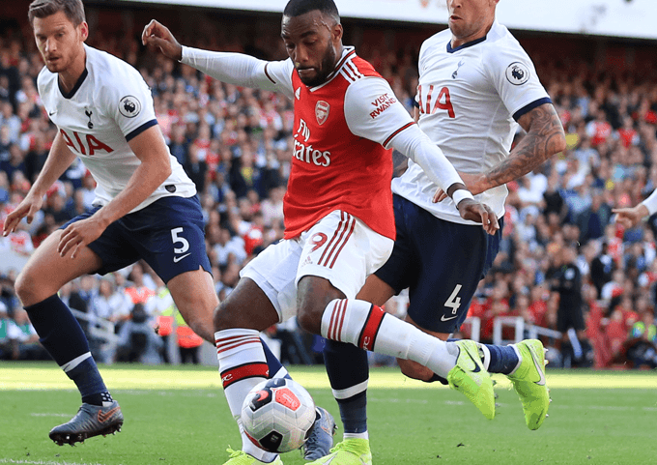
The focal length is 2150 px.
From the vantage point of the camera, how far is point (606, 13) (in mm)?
56704

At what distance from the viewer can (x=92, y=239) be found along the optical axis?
10581mm

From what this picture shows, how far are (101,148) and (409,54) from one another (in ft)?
153

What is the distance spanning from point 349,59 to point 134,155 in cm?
234

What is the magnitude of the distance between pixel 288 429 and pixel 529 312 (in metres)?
29.3

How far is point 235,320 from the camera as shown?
32.4 feet

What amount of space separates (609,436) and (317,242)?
5.79 m

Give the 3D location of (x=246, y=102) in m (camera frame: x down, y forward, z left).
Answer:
(-2.71, 44.92, 1.71)

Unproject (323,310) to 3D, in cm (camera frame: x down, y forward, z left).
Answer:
(34, 925, 2)

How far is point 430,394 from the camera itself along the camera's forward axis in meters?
23.4

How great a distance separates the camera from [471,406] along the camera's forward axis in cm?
2004

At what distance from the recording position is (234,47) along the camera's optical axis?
5351cm

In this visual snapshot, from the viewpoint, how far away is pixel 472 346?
9669mm

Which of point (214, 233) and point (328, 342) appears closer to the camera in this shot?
point (328, 342)

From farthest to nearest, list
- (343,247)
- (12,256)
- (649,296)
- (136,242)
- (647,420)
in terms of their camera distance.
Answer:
(649,296) > (12,256) > (647,420) > (136,242) > (343,247)

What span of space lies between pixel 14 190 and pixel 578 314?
33.7ft

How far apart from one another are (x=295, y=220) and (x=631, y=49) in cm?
5588

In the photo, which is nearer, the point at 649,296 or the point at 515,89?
the point at 515,89

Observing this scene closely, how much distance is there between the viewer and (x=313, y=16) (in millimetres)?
9575

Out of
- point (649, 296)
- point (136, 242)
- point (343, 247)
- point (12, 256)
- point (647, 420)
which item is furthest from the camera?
point (649, 296)

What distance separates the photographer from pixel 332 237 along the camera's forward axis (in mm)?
9672

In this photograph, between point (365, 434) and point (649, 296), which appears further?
point (649, 296)

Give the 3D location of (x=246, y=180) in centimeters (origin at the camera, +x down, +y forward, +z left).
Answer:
(-98, 4052, 154)
